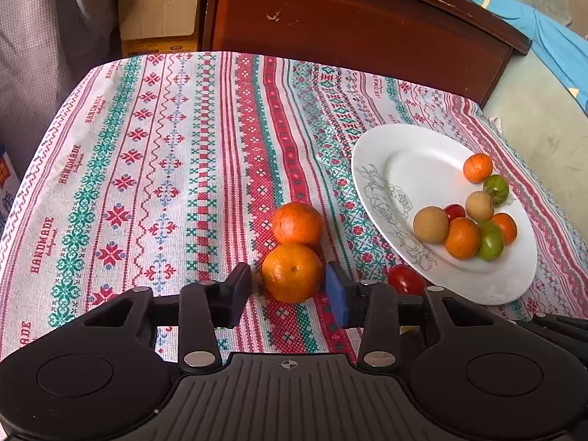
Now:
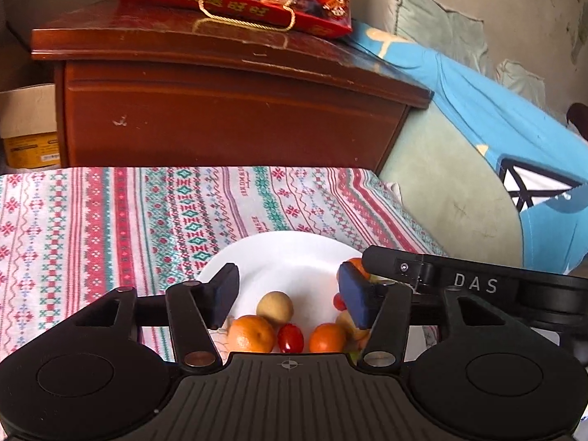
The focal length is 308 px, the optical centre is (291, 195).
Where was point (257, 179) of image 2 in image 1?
[388, 87]
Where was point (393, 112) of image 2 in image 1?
[499, 51]
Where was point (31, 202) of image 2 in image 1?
[175, 76]
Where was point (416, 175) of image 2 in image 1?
[516, 111]
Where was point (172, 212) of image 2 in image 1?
[320, 98]
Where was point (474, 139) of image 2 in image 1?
[567, 82]
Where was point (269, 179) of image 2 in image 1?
[398, 90]
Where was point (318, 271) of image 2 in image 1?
[447, 163]
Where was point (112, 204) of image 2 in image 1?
[261, 85]
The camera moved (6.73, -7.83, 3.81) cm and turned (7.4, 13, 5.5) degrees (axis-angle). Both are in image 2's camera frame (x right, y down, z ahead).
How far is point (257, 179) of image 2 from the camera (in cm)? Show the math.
In image 1: (388, 87)
Lens distortion: too large to triangulate
Depth ≈ 36.2 cm
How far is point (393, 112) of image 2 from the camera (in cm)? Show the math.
In image 1: (499, 51)
Lens distortion: too large to triangulate
Depth ≈ 41.0 cm
